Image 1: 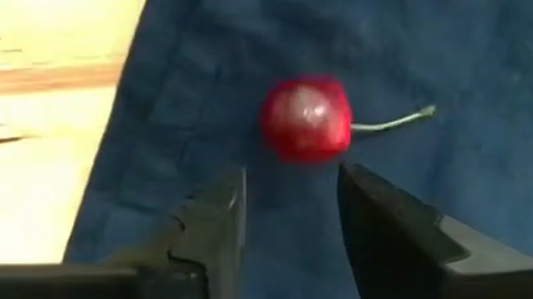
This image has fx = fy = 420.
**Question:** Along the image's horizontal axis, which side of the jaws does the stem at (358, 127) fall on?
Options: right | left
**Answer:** right

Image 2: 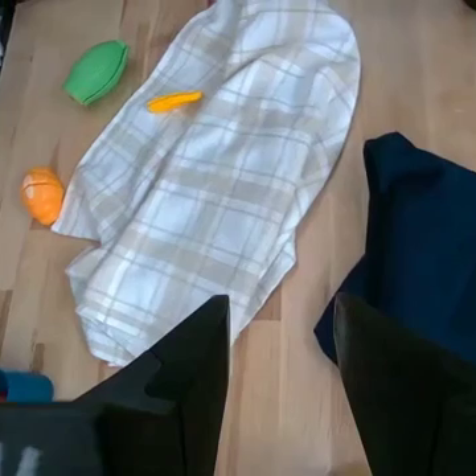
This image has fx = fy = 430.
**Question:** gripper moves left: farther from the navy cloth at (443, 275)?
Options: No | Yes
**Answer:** Yes

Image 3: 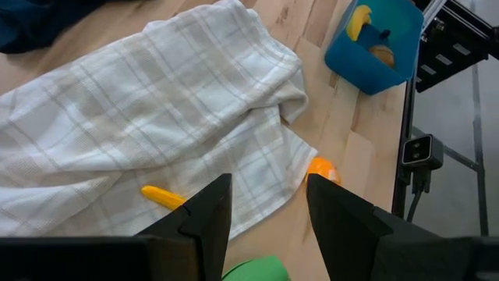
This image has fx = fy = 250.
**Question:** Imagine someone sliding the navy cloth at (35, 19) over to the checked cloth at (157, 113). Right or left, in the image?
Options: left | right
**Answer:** right

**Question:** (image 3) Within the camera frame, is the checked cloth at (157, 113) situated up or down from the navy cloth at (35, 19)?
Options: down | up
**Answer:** down

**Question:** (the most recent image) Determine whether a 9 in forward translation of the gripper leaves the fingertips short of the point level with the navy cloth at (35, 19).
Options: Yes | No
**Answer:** No

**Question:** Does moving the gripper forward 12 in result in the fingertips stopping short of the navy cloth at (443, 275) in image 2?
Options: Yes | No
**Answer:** No

